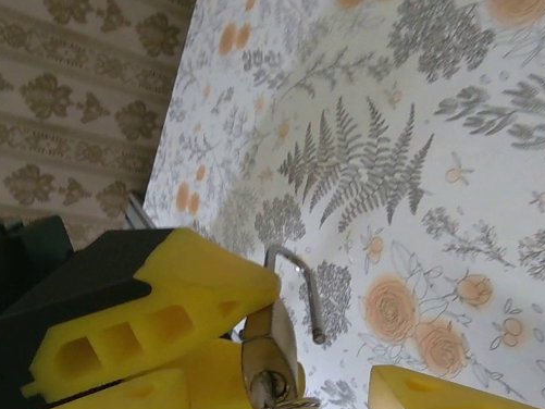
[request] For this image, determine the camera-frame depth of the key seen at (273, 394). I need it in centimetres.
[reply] 10.4 cm.
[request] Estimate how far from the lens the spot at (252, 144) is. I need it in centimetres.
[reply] 43.3 cm.
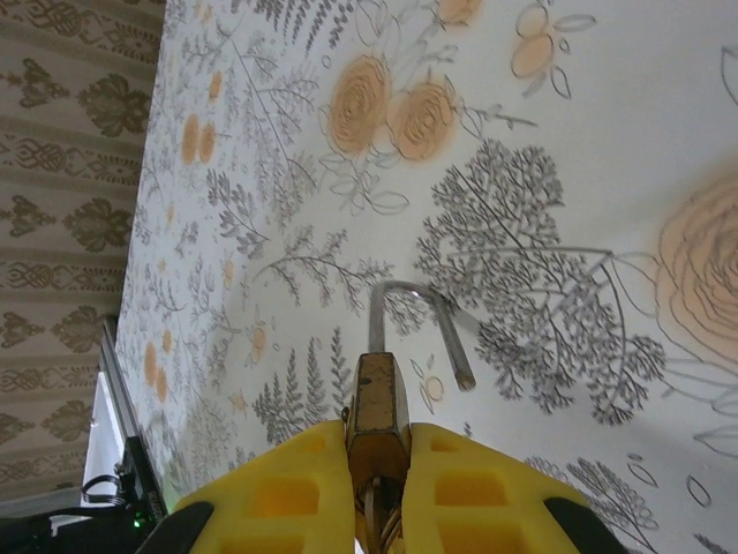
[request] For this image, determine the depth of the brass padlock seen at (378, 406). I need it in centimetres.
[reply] 8.2 cm.
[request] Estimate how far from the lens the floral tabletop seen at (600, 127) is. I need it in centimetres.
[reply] 10.9 cm.
